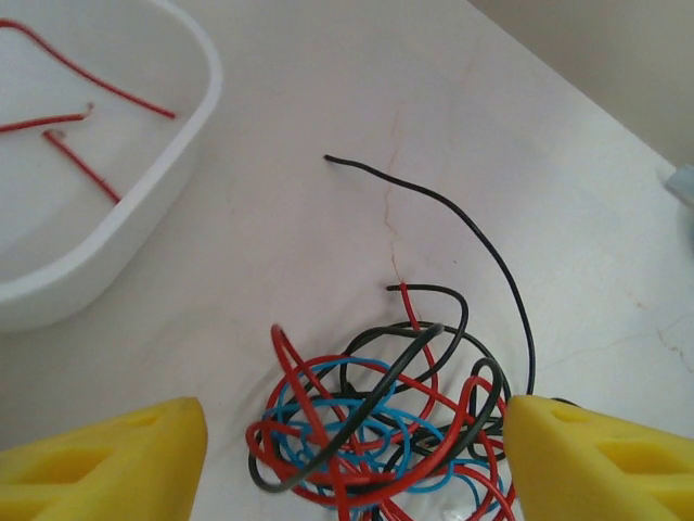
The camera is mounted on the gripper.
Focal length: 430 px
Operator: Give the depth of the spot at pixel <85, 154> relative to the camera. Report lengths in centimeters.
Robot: The spot at pixel <85, 154> sits about 21.6 centimeters away.
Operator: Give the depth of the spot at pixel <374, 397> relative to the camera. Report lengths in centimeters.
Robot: The spot at pixel <374, 397> sits about 11.8 centimeters away.
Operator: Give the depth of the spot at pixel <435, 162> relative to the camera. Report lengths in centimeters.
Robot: The spot at pixel <435, 162> sits about 29.7 centimeters away.
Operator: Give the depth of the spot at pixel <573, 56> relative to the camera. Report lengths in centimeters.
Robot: The spot at pixel <573, 56> sits about 44.6 centimeters away.
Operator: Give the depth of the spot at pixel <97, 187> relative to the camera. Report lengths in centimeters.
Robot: The spot at pixel <97, 187> sits about 21.1 centimeters away.
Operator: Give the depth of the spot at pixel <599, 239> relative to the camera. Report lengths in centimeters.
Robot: The spot at pixel <599, 239> sits about 31.8 centimeters away.
